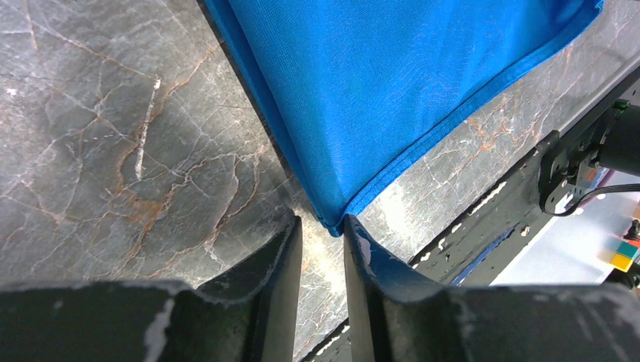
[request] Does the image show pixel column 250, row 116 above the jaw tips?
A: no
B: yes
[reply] B
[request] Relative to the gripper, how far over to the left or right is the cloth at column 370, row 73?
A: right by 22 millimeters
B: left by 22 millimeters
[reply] A
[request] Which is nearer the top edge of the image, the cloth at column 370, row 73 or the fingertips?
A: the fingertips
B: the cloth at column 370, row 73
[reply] B
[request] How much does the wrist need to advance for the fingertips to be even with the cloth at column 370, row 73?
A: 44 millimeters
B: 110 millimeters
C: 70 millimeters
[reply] A
